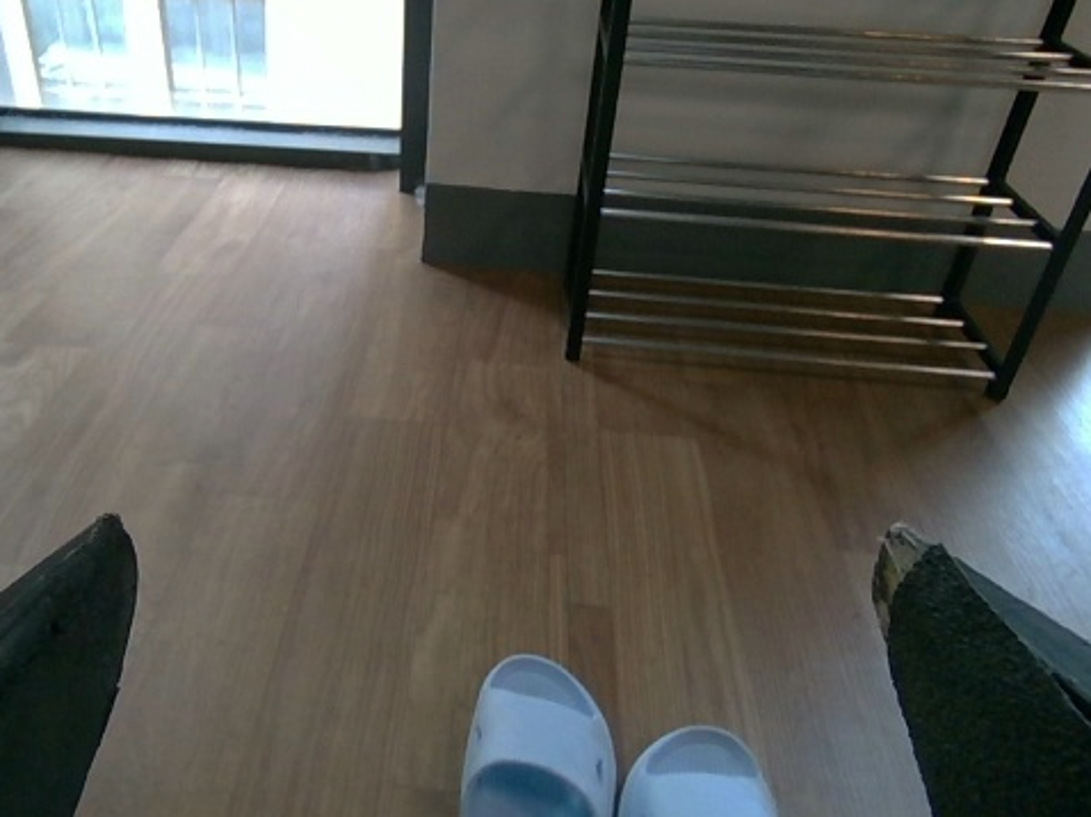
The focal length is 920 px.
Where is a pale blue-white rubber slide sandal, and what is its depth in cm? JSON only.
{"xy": [539, 783], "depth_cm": 57.1}
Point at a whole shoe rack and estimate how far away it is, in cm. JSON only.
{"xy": [955, 213], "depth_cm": 115.1}
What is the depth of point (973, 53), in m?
1.012
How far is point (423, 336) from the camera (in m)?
1.094
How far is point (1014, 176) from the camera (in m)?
1.134
